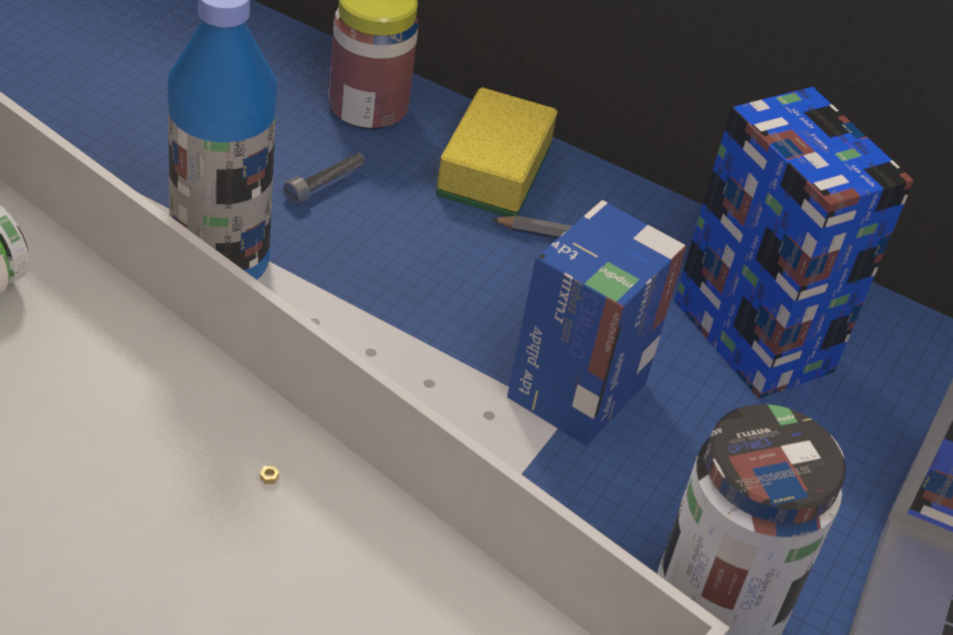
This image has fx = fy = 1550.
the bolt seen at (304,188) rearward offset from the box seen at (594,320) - 183 mm
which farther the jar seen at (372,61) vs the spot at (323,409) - The jar seen at (372,61)
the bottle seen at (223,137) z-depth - 936 mm
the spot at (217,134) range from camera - 934 mm
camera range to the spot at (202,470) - 909 mm
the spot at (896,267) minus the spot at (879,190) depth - 302 mm
